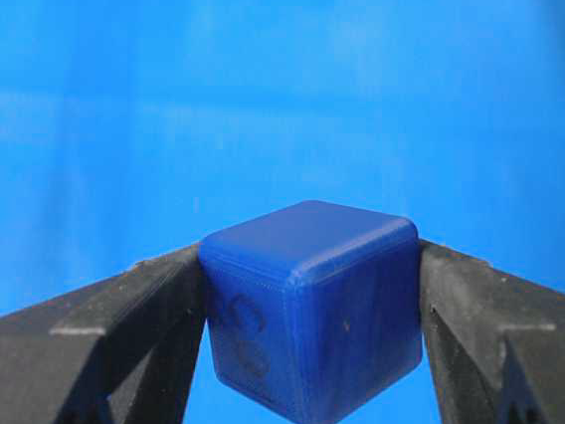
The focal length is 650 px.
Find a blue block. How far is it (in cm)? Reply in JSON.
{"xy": [314, 317], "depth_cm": 11.8}
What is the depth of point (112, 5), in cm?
55.1
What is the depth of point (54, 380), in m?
0.078
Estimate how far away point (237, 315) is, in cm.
13.1
